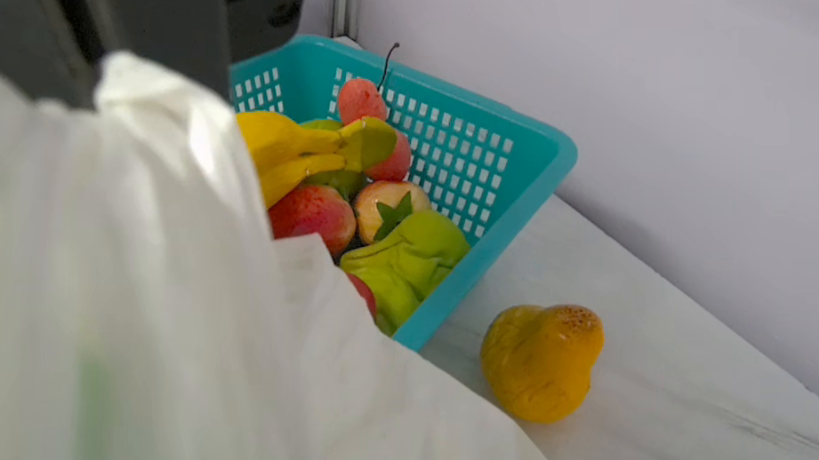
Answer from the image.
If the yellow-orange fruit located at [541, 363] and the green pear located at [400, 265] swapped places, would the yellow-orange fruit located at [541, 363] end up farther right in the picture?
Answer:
no
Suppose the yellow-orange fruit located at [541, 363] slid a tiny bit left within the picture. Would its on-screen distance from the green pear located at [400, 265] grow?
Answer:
no
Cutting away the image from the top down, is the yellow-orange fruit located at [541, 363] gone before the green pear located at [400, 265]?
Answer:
no
